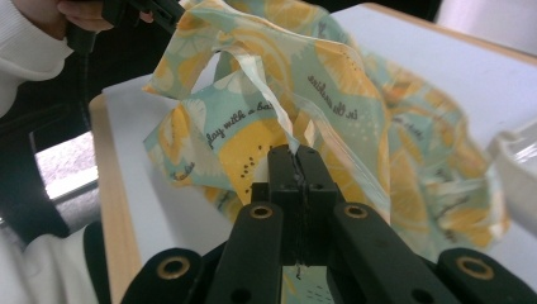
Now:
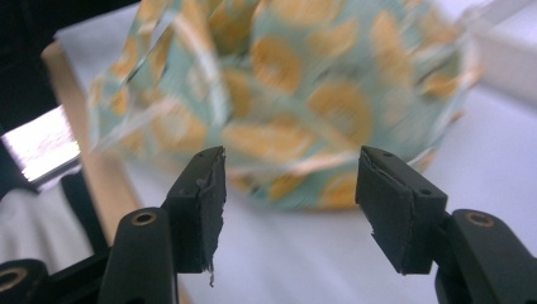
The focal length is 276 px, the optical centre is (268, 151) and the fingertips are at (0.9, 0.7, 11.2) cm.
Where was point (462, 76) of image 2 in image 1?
[493, 226]
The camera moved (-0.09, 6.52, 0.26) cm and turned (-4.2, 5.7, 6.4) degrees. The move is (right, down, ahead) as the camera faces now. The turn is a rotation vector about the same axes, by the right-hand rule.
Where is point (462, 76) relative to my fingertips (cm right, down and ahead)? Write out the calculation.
In image 1: (493, 226)
Lens distortion: small
Without the rotation = (493, 226) rotated by (4.2, -5.7, -6.4) degrees = (453, 178)
Disparity in y = 178 - 76 = 102 px
Pixels from centre = 178 - 151 = 27 px
Depth = (focal length × move down - pixels from centre × move ahead) / disparity = (276 × 6.52 - 27 × 0.26) / 102 = (1799.52 - 7.02) / 102 = 1792.5 / 102 = 17.6 cm
Right of the camera ≈ 12.6 cm
Down from the camera ≈ -4.8 cm
Offset = (right, down, depth) - fingertips = (12.6, -4.8, 17.6) - (0.9, 0.7, 11.2) = (11.7, -5.5, 6.4) cm
Is that point where the fingertips would close? no
